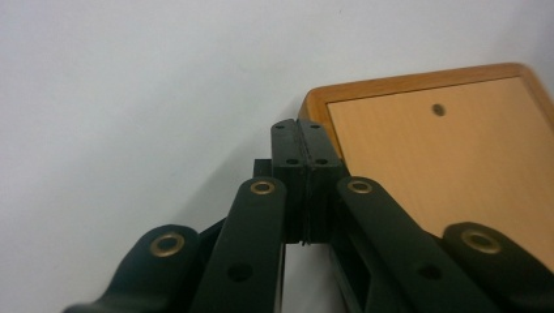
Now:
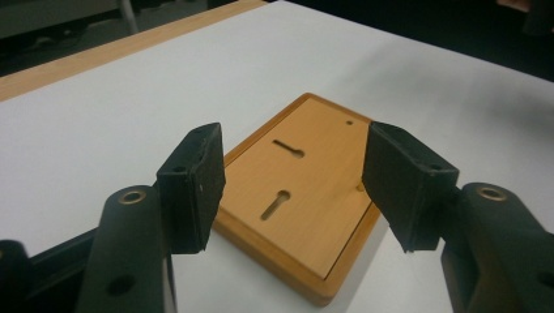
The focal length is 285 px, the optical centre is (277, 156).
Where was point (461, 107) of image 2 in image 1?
out of view
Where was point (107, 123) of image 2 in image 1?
out of view
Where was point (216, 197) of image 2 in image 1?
on the gripper
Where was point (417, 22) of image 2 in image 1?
out of view
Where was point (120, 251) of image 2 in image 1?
on the gripper
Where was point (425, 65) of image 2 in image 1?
out of view
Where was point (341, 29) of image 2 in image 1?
out of view
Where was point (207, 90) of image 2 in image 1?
out of view
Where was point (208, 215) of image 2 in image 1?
on the gripper
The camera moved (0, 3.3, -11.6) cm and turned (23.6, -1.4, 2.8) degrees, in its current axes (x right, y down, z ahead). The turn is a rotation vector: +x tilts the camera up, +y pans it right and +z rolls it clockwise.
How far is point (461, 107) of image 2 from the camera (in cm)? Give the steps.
Same point in image 1: out of view, so can't triangulate
Depth ≈ 34.7 cm
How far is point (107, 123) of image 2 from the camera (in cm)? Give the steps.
Same point in image 1: out of view, so can't triangulate
Depth ≈ 27.8 cm
